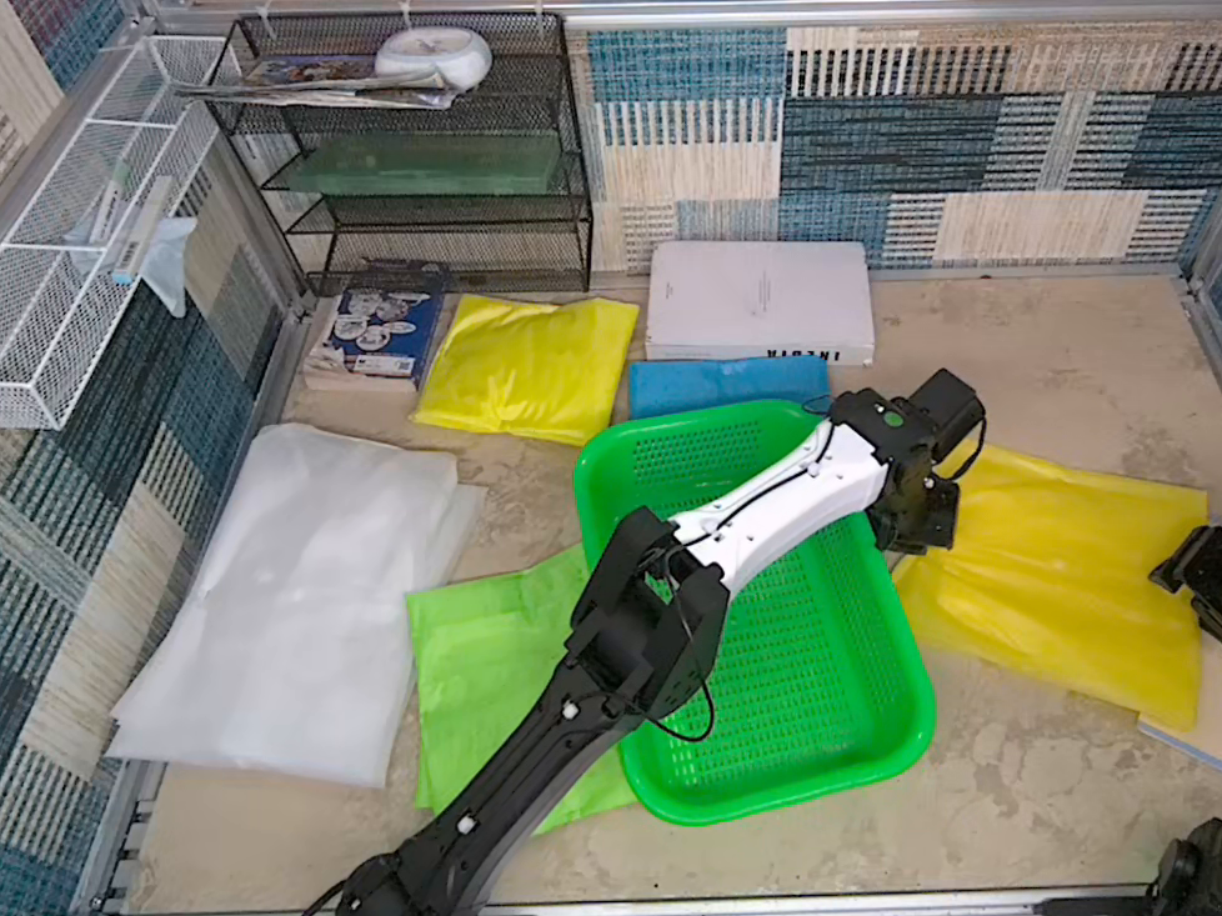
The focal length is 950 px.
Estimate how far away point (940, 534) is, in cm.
88.7
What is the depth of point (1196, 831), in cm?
70.0
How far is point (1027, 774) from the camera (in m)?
0.851
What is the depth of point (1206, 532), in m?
0.861
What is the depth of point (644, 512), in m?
0.658
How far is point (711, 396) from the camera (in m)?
1.084
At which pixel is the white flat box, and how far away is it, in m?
(706, 299), 1.161 m
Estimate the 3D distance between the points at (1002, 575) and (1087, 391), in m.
0.293
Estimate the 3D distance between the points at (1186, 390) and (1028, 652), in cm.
42.2
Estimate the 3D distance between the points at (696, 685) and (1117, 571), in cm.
50.1
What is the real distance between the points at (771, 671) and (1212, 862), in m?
0.377
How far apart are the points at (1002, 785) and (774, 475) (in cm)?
38.8
